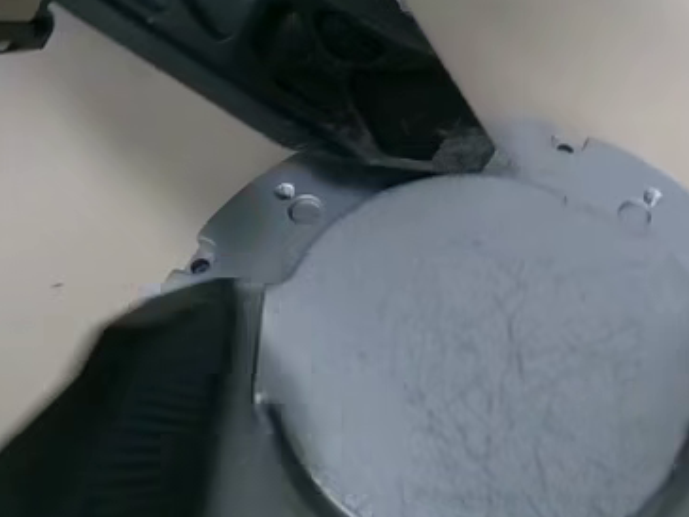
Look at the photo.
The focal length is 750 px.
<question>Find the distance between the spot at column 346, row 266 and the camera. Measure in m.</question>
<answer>Approx. 0.10 meters.</answer>
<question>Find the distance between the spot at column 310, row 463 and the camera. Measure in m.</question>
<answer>Approx. 0.09 meters.</answer>
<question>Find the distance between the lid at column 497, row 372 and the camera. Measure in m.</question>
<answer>Approx. 0.09 meters.</answer>
